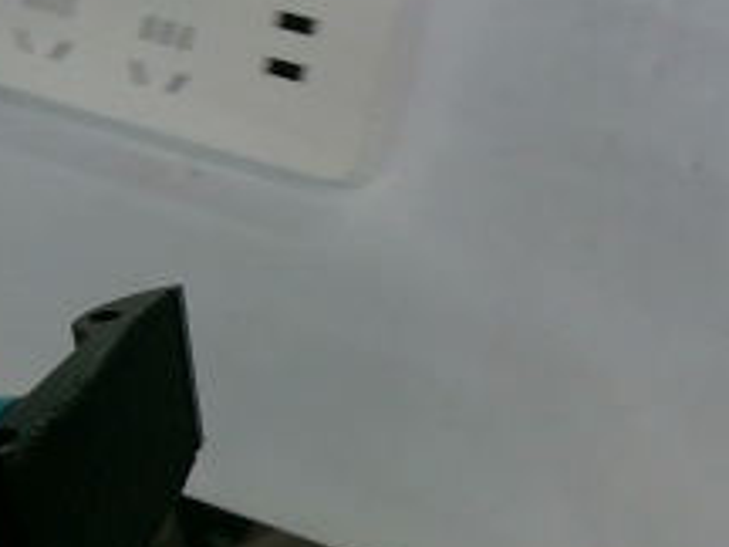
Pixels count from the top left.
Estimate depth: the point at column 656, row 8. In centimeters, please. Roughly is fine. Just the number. 23
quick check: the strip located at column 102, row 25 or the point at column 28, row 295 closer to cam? strip located at column 102, row 25
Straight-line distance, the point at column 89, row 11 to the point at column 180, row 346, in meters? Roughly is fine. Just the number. 0.18
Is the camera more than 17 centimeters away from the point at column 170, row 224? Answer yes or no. yes
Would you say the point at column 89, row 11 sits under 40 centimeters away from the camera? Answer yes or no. yes
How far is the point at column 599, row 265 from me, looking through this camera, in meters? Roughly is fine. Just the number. 0.24
